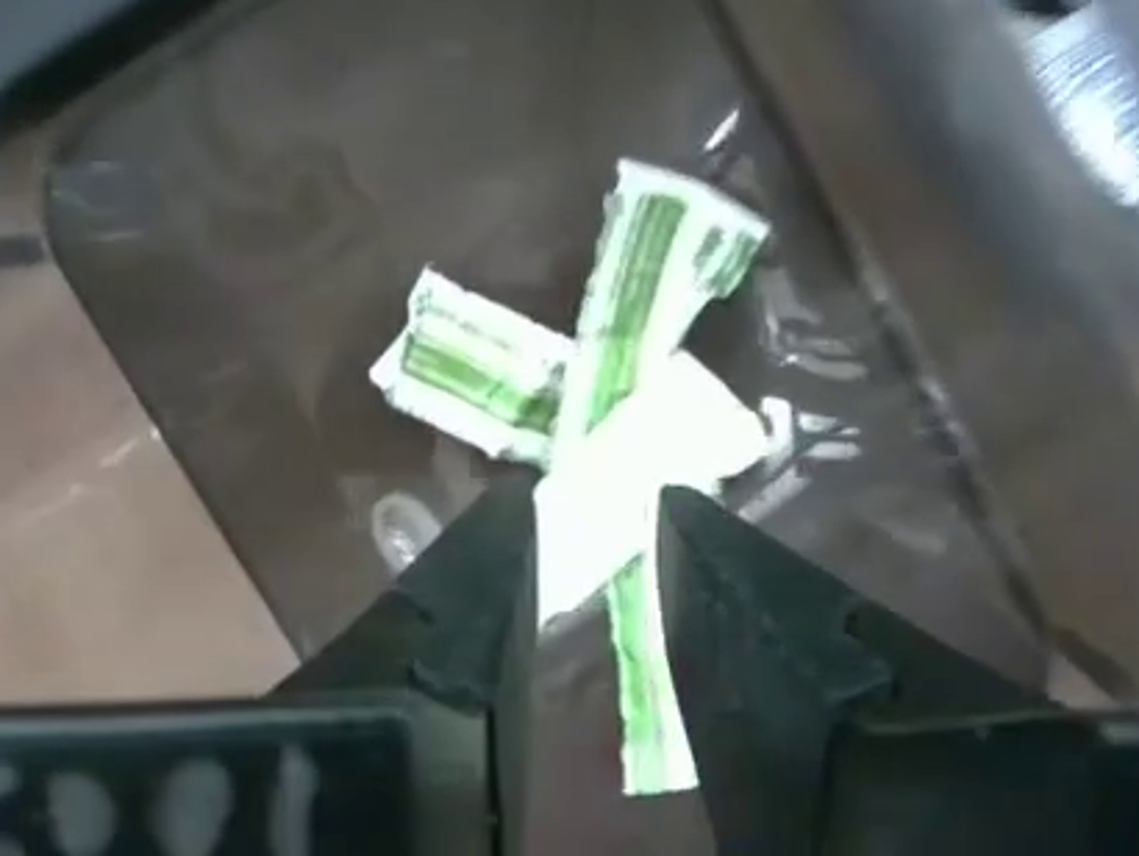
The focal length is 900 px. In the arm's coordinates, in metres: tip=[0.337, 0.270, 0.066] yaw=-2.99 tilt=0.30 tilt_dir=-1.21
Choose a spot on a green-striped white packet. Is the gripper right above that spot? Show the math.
Green-striped white packet: at (651, 298)
Going straight down, the gripper lands at: (599, 474)
Offset right in the image ≈ 0.007 m
Offset up in the image ≈ 0.028 m
Image right, in the arm's axes = (cos(yaw), sin(yaw)) = (cos(-2.99), sin(-2.99)) = (-0.989, -0.151)
Image up, in the arm's axes = (-sin(yaw), cos(yaw)) = (0.151, -0.989)
Move = offset right · image right + offset up · image up = 0.007 · (-0.989, -0.151) + 0.028 · (0.151, -0.989) = (-0.003, -0.029) m
Target = tip + move = (0.337, 0.270) + (-0.003, -0.029) = (0.334, 0.241) m
Distance to move = √((-0.003)² + (-0.029)²) = 0.029 m
Lined up (within 0.02 m)? 0.029 ≥ 0.02, so no
